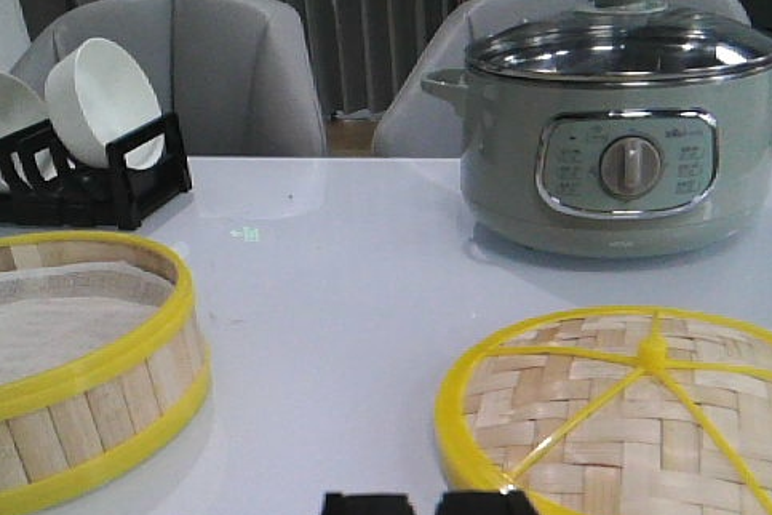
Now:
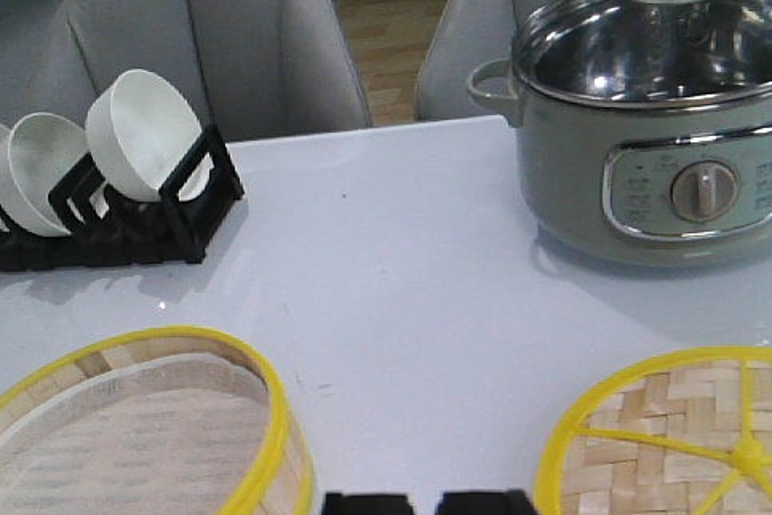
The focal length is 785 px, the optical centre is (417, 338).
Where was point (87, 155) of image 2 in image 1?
[43, 121]
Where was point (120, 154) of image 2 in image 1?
[76, 108]
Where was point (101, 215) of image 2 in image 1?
[46, 178]
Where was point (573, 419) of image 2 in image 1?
[485, 346]
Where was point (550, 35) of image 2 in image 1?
[502, 53]
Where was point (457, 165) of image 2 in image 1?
[405, 186]
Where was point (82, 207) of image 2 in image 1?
[26, 163]
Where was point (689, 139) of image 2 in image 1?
[620, 113]
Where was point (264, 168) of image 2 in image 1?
[217, 175]
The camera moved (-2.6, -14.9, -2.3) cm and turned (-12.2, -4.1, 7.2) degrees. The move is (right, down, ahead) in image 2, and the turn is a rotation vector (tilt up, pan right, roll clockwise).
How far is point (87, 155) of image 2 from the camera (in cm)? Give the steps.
Match in image 1: (43, 121)
Lens distortion: small
With the camera's turn undone = (43, 121) rotated by (12.2, 4.1, -7.2) degrees = (48, -12)
Shift in y = -12 - 155 = -167 px
Pixels from centre = -12 - 338 = -350 px
Depth = (focal length · move down - pixels from centre · move ahead) / shift = (785 · (-14.9) - (-350) · (-2.3)) / (-167) = (-11696.5 - 805) / (-167) = -12501.5 / (-167) = 74.9 cm
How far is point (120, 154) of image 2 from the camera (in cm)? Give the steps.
Match in image 1: (76, 108)
Lens distortion: small
With the camera's turn undone = (76, 108) rotated by (12.2, 4.1, -7.2) degrees = (78, -32)
Shift in y = -32 - 154 = -186 px
Pixels from centre = -32 - 338 = -370 px
Depth = (focal length · move down - pixels from centre · move ahead) / shift = (785 · (-14.9) - (-370) · (-2.3)) / (-186) = (-11696.5 - 851) / (-186) = -12547.5 / (-186) = 67.5 cm
